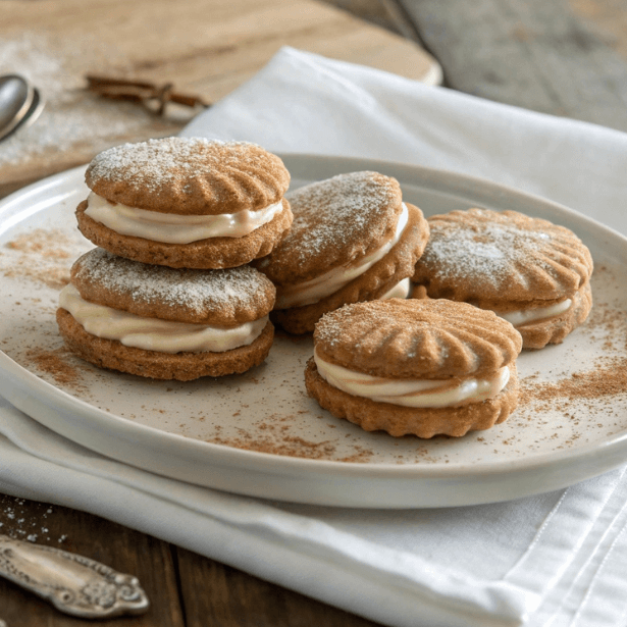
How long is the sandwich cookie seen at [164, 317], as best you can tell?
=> 0.061 meters.
